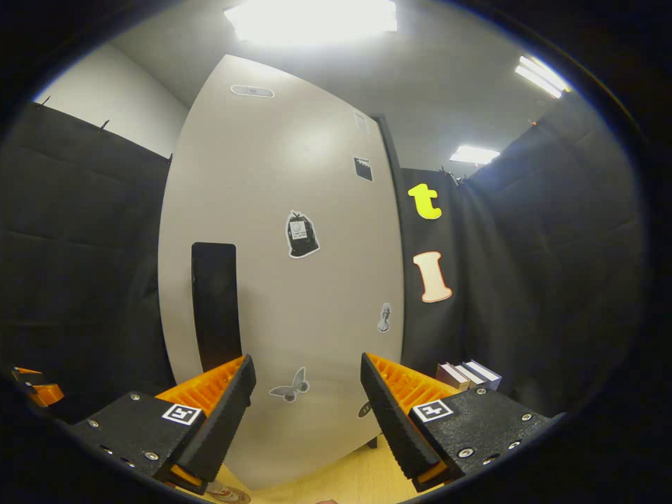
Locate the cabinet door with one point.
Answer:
[276, 280]

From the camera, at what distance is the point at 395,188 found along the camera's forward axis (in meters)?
0.381

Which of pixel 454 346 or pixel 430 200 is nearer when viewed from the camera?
pixel 454 346

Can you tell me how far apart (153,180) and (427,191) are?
58.56 inches

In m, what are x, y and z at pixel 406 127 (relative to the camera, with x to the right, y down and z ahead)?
(0.873, -1.630, 2.106)

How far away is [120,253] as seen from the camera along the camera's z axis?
0.537 m

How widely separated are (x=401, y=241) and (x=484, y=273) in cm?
85.0

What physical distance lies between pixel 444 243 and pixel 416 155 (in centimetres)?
212.5

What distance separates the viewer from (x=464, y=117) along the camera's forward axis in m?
1.742

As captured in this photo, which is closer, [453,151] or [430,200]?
[430,200]

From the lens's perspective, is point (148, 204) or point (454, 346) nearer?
point (148, 204)

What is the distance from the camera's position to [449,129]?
2005 mm

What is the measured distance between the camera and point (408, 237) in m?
0.376

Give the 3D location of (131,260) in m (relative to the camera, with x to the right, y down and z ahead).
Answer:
(-0.786, 0.031, 0.584)

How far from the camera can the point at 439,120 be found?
190.4cm

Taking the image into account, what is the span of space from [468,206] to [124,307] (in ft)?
5.750

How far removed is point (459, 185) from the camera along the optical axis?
1.190 m

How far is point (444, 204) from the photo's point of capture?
47.31 inches
